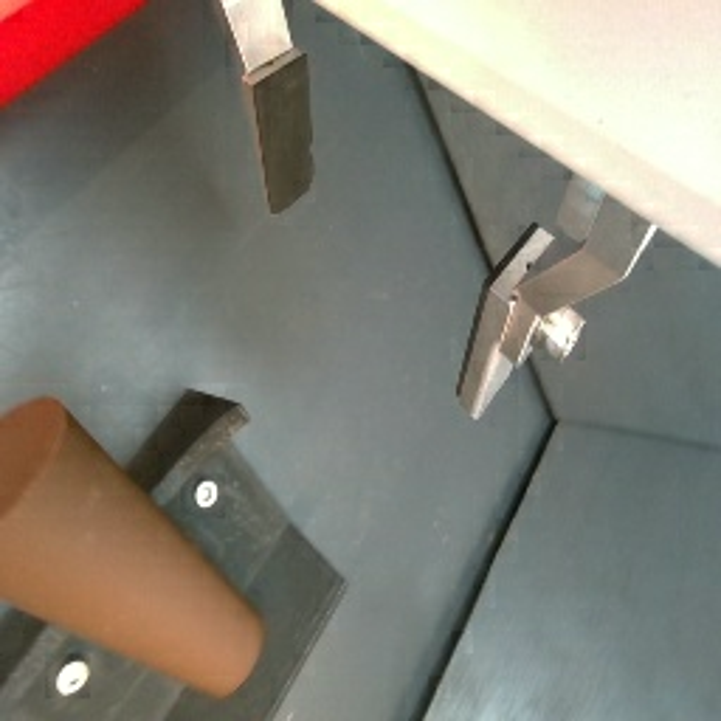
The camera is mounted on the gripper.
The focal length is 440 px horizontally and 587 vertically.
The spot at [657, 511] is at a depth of 345 mm.
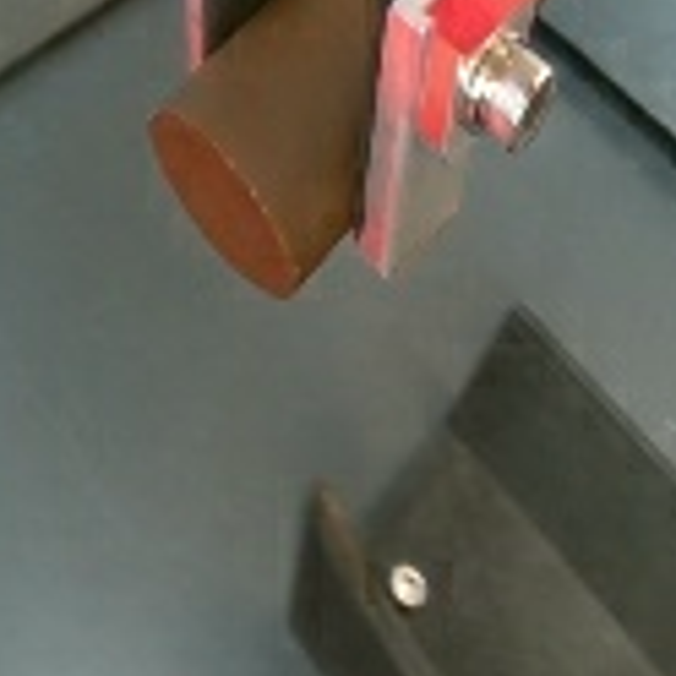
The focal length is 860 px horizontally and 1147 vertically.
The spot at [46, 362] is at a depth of 303 mm.
